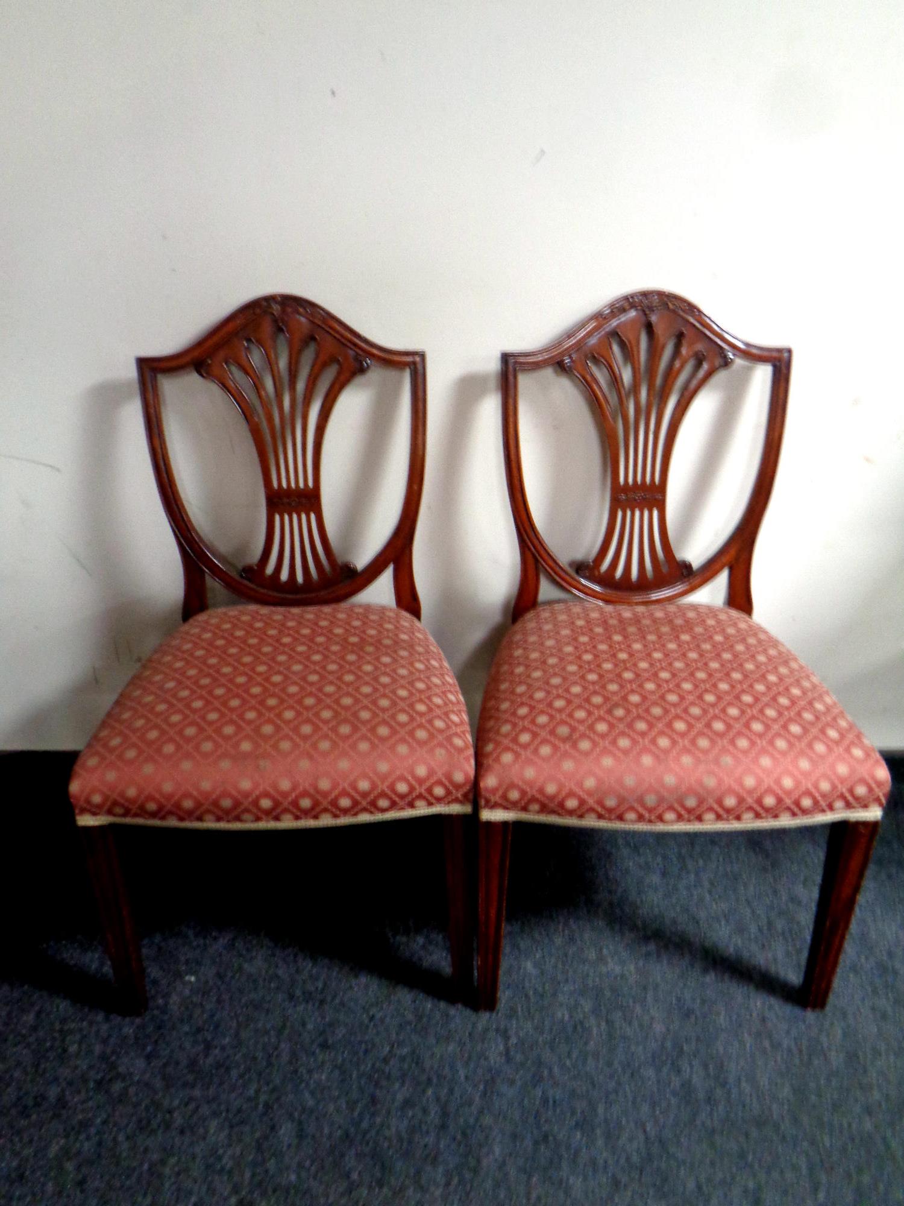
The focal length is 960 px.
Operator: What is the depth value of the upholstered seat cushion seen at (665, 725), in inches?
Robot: About 44.9 in.
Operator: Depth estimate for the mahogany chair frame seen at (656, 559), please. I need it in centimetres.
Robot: Close to 142.7 cm.
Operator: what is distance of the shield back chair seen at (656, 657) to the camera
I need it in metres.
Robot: That's 1.246 m.
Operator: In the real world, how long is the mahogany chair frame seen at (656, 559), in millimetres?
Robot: I'd put the mahogany chair frame seen at (656, 559) at 1027 mm.
